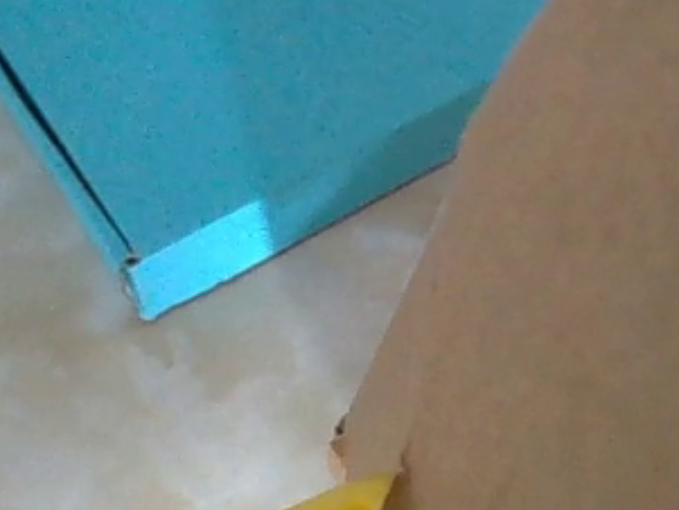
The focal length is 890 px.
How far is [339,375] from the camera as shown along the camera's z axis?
277 mm

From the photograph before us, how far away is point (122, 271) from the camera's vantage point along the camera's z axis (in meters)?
0.260

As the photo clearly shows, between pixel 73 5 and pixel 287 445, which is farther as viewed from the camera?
pixel 73 5

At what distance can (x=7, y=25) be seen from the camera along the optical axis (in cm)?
29.3

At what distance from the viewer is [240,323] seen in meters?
0.283

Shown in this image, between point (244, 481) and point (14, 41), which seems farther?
point (14, 41)

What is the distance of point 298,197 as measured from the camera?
280mm

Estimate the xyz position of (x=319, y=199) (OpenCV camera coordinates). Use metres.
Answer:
(-0.006, -0.018, 0.287)

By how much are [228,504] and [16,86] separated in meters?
0.144

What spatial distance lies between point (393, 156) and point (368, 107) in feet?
0.062

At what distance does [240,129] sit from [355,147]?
0.120 ft

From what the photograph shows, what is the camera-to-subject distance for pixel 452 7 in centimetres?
31.7

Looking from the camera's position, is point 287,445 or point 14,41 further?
point 14,41

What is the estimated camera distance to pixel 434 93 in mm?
297

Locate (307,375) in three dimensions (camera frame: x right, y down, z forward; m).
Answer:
(-0.009, 0.037, 0.277)

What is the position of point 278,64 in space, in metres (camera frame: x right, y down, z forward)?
(-0.020, -0.064, 0.296)

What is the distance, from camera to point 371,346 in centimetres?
28.3

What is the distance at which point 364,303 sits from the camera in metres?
0.290

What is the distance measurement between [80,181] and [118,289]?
3.7 cm

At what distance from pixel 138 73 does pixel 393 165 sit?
0.088 meters

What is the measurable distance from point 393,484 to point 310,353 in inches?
7.60
